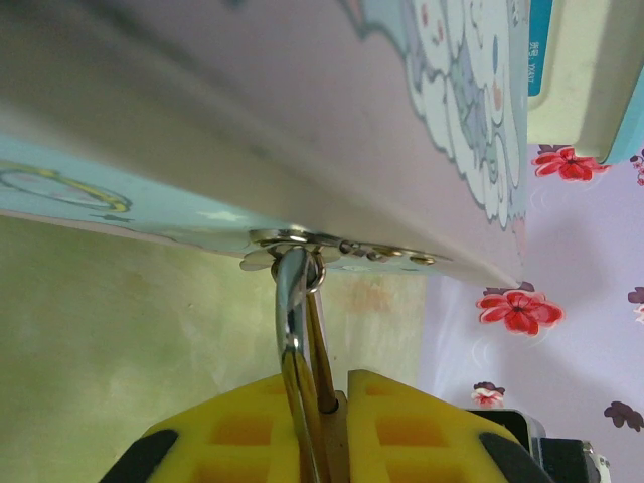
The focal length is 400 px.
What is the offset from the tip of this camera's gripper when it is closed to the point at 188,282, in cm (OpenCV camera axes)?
(-4.4, -1.6, 3.3)

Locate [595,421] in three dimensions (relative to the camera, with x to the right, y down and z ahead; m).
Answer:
(0.367, 0.242, 0.526)

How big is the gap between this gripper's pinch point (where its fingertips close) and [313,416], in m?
0.036

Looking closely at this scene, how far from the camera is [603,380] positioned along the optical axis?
1.774ft

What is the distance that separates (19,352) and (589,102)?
32.2cm

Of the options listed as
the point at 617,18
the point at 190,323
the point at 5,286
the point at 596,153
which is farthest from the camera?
the point at 596,153

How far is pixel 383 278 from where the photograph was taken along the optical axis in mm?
363

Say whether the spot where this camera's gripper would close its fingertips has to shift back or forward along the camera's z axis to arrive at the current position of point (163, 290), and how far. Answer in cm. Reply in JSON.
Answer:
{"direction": "forward", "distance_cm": 2.3}

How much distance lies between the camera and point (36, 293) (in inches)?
3.34

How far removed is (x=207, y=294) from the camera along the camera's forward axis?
137mm

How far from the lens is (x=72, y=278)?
9.2cm

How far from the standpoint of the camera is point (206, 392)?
0.454ft

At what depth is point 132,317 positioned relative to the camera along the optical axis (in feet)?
0.355

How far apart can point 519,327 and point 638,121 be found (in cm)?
42.2

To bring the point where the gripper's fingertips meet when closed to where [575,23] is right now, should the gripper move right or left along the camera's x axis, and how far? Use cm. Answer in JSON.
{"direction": "right", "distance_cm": 14.5}

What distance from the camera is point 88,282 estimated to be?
96mm

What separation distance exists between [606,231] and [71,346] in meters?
0.727

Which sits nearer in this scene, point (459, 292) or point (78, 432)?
point (78, 432)

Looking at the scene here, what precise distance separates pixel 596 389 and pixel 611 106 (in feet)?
1.475

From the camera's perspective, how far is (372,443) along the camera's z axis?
61 millimetres

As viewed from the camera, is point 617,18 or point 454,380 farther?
point 454,380

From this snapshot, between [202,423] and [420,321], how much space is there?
528 millimetres

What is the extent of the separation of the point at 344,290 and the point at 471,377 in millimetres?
429

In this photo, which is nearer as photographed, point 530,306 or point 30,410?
point 30,410

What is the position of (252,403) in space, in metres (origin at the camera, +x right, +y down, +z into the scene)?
(-0.013, 0.030, 0.073)

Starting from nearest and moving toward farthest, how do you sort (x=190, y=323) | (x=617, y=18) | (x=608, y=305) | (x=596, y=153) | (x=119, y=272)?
(x=119, y=272) → (x=190, y=323) → (x=617, y=18) → (x=596, y=153) → (x=608, y=305)

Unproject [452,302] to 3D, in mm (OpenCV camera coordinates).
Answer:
(215, 101, 651)
